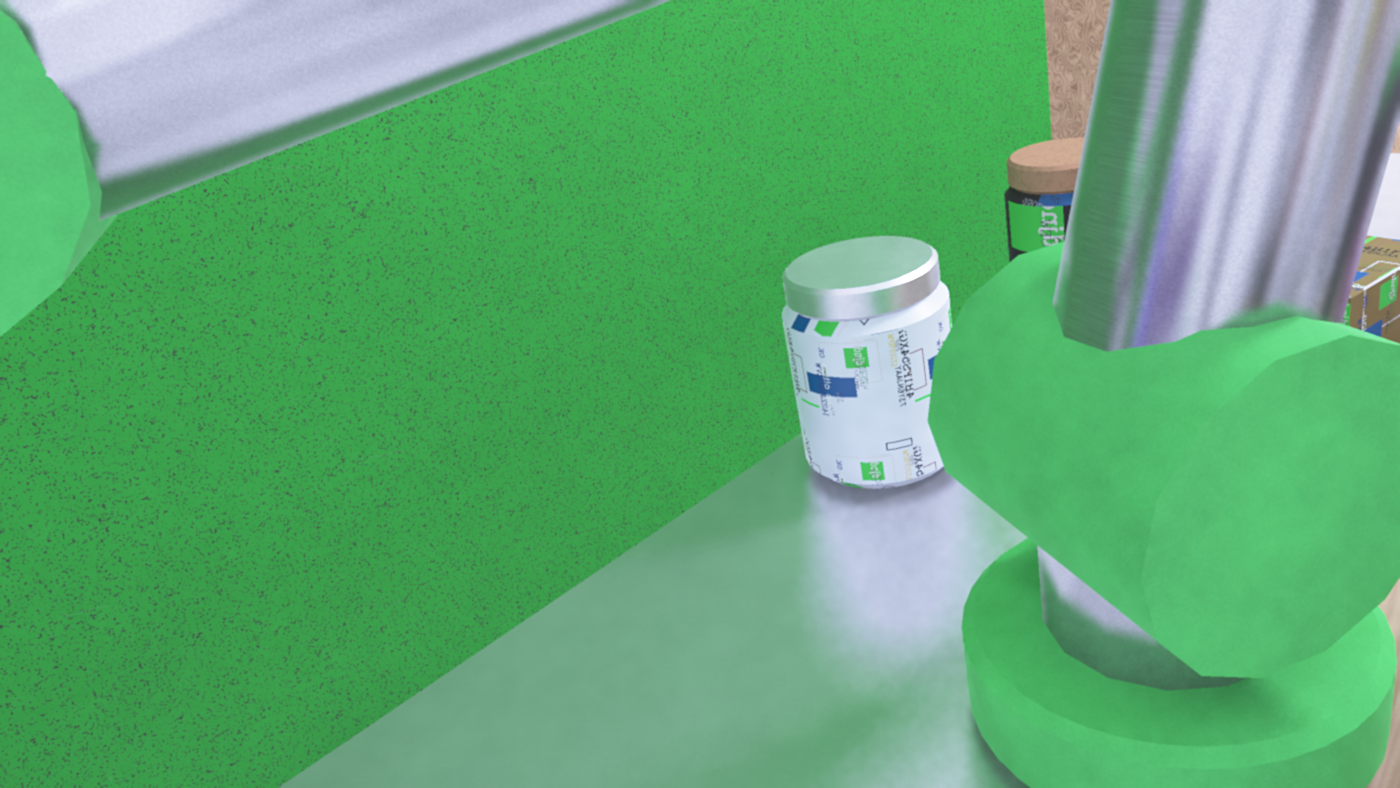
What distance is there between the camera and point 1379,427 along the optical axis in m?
0.264

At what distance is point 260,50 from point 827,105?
56.3 cm

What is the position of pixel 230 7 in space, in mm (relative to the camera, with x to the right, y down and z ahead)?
(-102, -84, 236)

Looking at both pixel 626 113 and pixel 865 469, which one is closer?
pixel 865 469

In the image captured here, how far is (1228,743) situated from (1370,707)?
42mm

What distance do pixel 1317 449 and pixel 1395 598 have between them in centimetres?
15.5

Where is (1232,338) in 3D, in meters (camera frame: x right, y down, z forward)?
(0.127, -0.013, 0.259)

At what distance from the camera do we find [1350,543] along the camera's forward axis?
0.906ft

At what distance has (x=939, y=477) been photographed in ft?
1.640

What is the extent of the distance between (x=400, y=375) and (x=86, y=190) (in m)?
0.321

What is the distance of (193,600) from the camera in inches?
20.30

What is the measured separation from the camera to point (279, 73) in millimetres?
246

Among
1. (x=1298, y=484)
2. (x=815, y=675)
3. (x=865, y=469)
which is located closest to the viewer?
(x=1298, y=484)

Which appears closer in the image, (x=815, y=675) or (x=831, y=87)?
(x=815, y=675)

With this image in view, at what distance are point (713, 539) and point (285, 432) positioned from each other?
0.717 feet

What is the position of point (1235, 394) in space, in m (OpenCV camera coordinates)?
(0.121, 0.000, 0.245)

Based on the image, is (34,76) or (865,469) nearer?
(34,76)

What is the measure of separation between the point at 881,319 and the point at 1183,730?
216 mm

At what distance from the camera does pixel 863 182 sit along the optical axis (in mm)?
801

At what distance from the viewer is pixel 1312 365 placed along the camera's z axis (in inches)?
9.84

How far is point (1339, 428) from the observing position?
0.260 meters

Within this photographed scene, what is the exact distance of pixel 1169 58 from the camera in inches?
10.07

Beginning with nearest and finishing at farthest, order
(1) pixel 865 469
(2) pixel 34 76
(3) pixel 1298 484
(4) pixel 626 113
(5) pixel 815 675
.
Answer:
(2) pixel 34 76 → (3) pixel 1298 484 → (5) pixel 815 675 → (1) pixel 865 469 → (4) pixel 626 113
